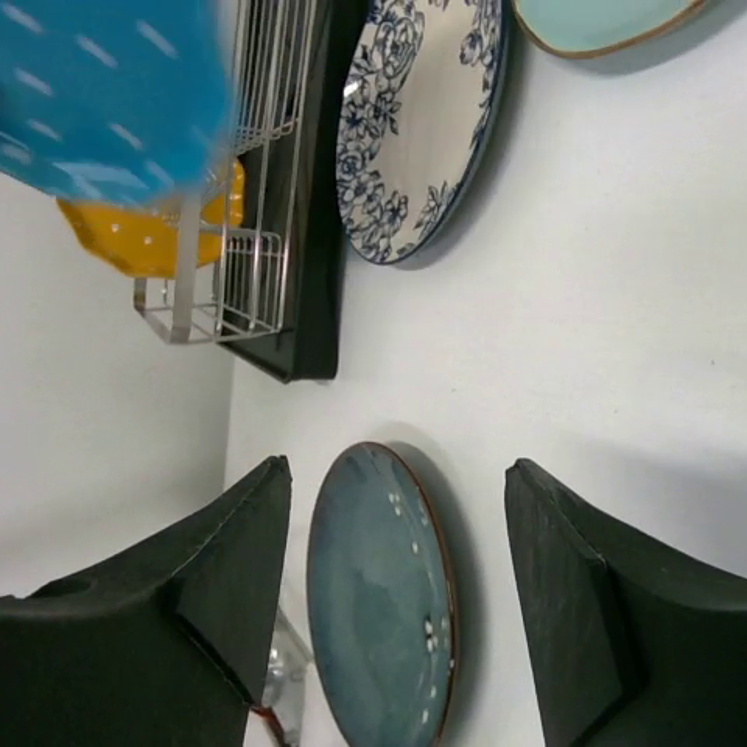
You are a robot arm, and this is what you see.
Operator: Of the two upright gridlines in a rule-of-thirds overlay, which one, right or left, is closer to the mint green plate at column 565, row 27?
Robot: Right
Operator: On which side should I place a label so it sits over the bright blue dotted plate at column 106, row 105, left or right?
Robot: Left
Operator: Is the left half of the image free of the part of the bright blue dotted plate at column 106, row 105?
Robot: No
